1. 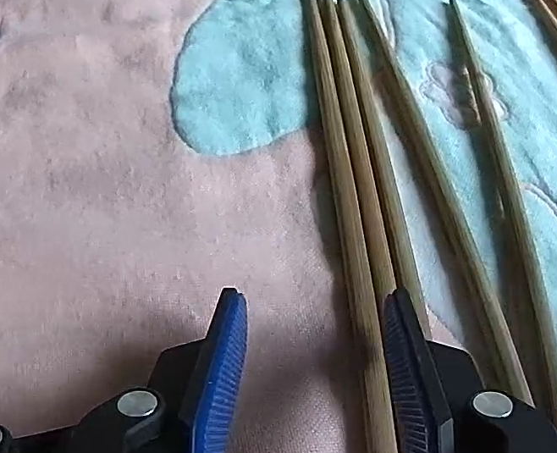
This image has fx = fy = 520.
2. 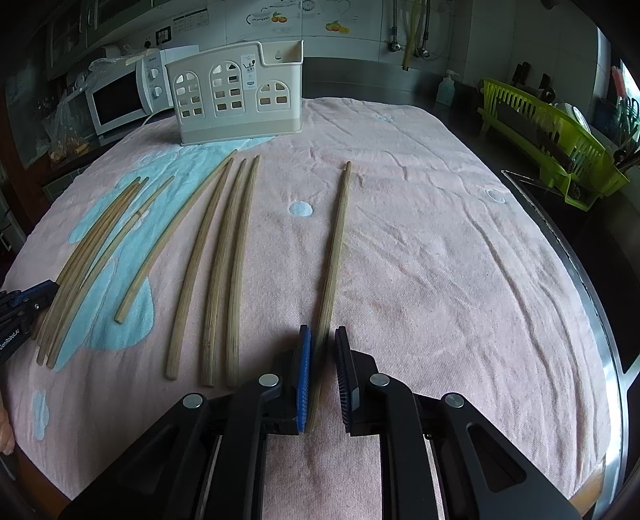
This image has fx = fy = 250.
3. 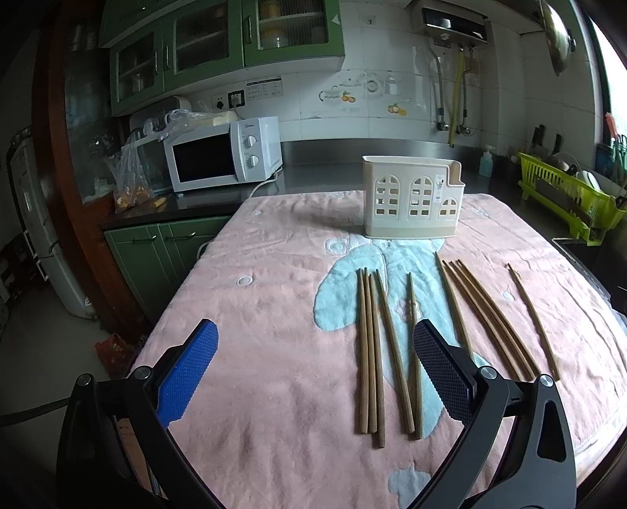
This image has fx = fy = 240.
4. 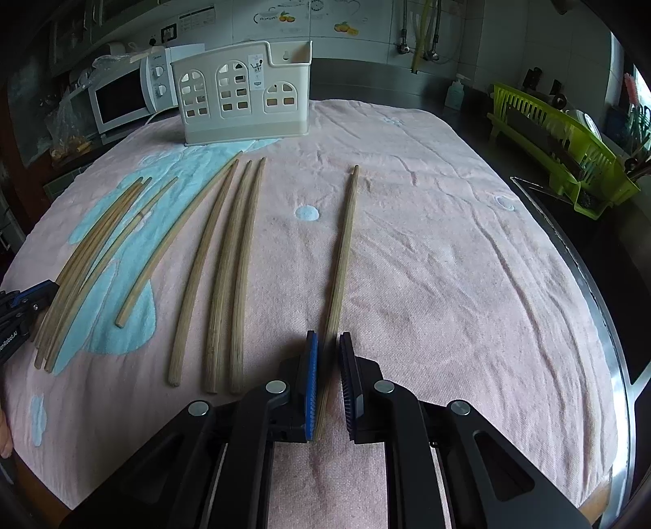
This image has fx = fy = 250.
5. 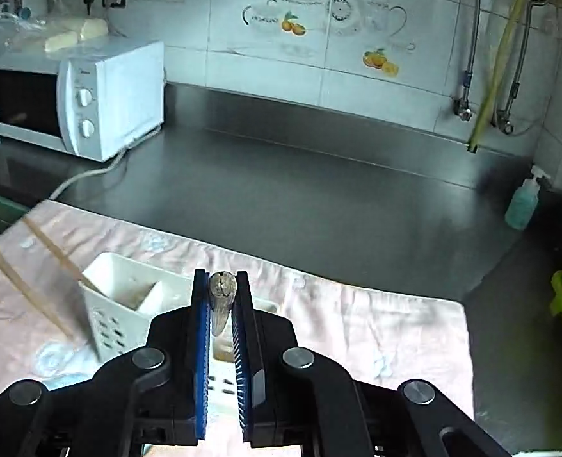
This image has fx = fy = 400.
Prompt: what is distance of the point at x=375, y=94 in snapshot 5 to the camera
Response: about 99.0 centimetres

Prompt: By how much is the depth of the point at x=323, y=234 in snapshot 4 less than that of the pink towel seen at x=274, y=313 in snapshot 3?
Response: 11.6 centimetres

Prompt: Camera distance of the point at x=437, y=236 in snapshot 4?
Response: about 18.4 centimetres

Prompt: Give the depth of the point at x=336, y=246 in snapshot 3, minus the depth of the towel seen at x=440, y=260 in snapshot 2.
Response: 26.0 centimetres

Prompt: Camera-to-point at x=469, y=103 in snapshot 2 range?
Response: about 65.8 centimetres

